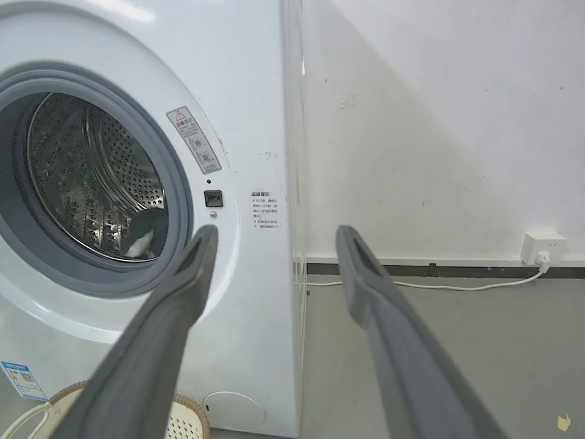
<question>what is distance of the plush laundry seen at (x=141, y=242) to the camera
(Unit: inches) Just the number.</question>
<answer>22.6</answer>
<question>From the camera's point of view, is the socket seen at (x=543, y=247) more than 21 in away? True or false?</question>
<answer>true</answer>
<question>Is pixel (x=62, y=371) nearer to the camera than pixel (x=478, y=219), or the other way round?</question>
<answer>pixel (x=62, y=371)</answer>
